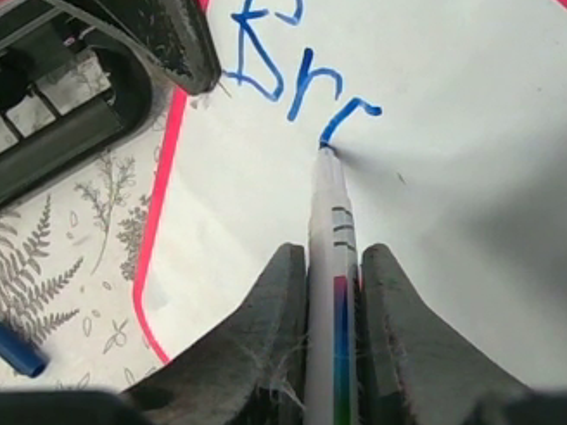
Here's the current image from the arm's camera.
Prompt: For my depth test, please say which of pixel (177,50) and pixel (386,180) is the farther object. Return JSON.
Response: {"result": "pixel (177,50)"}

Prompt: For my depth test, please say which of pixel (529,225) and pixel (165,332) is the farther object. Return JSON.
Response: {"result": "pixel (165,332)"}

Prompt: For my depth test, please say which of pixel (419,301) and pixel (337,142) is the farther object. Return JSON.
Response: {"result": "pixel (337,142)"}

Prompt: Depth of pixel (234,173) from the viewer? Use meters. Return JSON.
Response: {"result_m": 0.246}

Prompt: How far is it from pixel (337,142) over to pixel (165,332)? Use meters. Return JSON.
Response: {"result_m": 0.183}

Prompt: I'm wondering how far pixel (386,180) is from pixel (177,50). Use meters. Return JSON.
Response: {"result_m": 0.079}

